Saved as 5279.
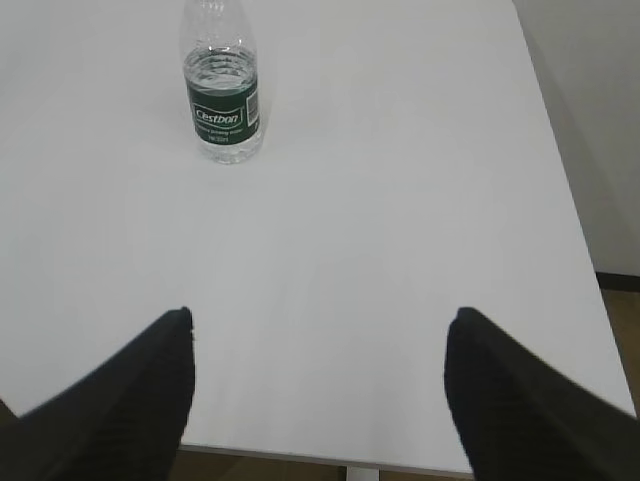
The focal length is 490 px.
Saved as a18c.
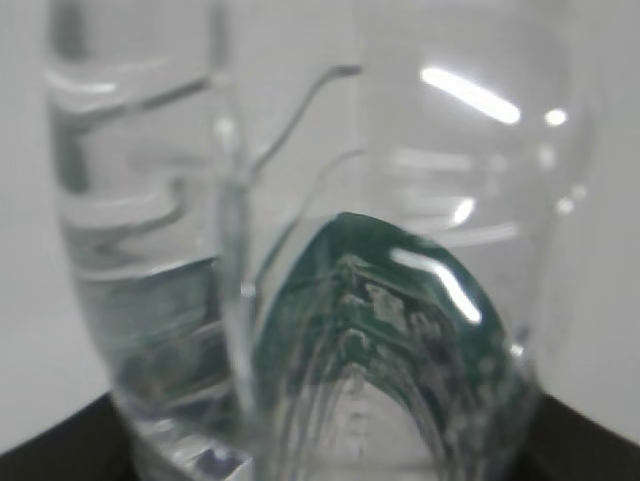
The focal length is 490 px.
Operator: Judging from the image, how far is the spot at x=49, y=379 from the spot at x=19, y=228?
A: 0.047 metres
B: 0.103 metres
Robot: B
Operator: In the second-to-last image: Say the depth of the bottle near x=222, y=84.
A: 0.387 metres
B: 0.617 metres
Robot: A
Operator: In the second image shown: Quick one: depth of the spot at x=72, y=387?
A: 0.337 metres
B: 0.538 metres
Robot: A
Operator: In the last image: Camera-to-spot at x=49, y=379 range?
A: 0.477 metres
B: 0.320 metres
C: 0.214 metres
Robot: B
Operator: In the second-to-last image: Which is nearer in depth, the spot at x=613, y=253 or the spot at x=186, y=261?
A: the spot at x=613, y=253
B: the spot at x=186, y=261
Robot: B
